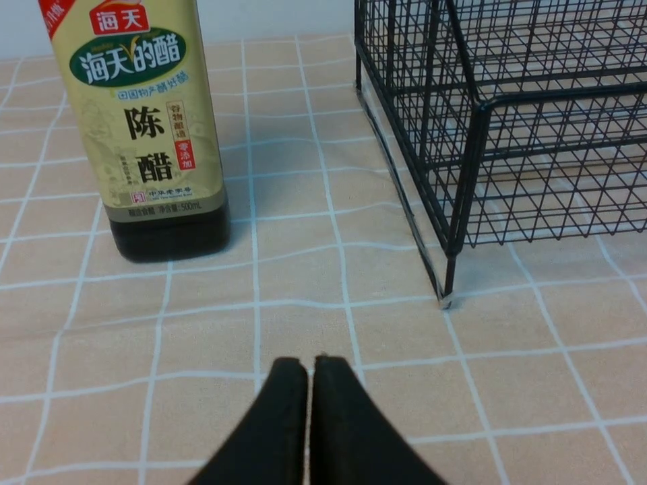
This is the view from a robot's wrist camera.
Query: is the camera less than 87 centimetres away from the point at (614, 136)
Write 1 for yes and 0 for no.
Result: 1
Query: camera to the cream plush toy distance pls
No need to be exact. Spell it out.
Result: No cream plush toy in view
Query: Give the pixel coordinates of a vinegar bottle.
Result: (147, 135)
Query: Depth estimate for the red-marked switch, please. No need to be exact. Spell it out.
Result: Not found
